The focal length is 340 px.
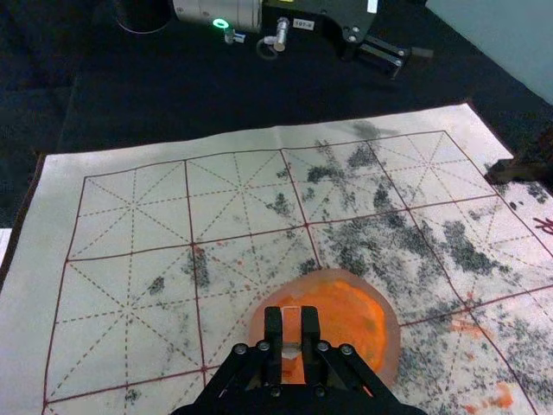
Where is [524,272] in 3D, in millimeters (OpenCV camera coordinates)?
(203, 53, 273)

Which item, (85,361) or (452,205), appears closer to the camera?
(85,361)

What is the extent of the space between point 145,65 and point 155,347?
38.3 centimetres

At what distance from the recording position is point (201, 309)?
0.248 meters

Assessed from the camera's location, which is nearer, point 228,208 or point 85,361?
point 85,361

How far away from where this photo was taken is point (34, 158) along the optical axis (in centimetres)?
34.6

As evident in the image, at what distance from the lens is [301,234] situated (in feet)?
0.959

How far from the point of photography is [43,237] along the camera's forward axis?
283 millimetres

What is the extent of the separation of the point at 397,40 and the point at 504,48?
148 millimetres

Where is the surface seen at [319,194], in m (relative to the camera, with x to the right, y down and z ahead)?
(0.043, -0.013, 0.323)

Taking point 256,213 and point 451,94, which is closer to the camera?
point 256,213

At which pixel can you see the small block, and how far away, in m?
[291, 327], 0.150 m

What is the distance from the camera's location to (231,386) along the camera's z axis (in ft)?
0.371

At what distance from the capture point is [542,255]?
0.933ft

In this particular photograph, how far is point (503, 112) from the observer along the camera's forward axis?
41.4cm

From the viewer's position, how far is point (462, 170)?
1.144 feet

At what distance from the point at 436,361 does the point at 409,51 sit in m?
0.237

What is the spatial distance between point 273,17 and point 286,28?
0.016 meters
